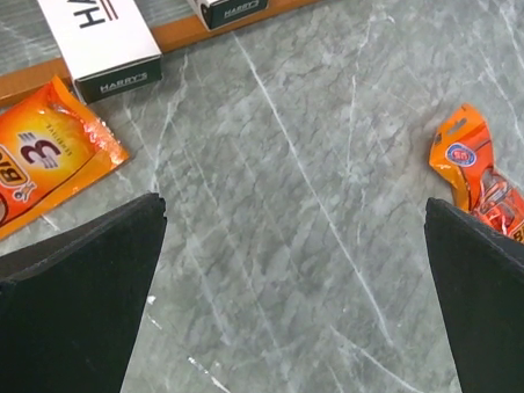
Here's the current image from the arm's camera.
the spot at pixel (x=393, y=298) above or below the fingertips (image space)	below
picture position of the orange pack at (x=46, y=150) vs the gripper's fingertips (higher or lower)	higher
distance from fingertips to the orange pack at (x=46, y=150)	22.1 cm
